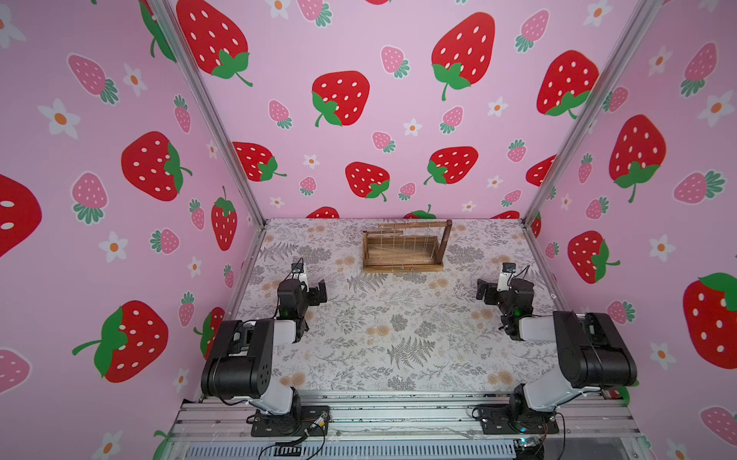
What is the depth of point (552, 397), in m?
0.566
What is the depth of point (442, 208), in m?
1.239
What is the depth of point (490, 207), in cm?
123.3
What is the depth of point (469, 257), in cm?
111.4
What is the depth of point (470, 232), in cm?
120.0
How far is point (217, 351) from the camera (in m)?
0.475
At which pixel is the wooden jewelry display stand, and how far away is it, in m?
(395, 247), 1.154 m
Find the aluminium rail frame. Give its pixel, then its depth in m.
(217, 428), 0.753 m
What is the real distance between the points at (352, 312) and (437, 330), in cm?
29.1
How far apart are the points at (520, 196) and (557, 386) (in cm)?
84.3
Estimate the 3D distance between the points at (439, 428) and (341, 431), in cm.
26.2
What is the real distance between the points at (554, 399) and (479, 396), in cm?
28.7
